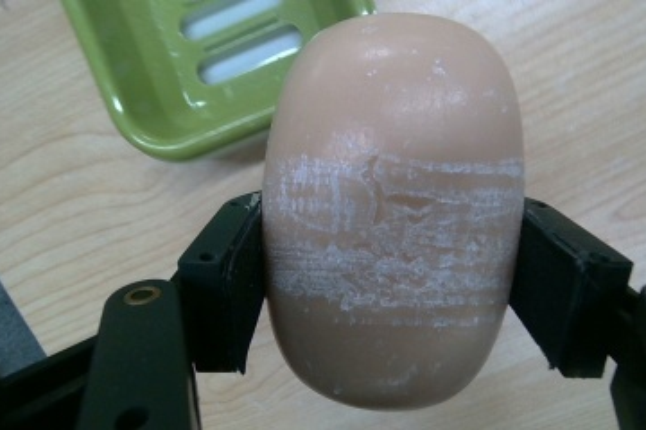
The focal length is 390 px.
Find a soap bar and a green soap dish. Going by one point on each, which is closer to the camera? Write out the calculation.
Soap bar: pixel (393, 194), depth ~ 6.3 cm
Green soap dish: pixel (191, 58), depth ~ 14.9 cm
Depths: 6.3 < 14.9
Answer: soap bar
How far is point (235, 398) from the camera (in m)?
0.185
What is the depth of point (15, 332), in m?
0.944
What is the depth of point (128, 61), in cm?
13.2
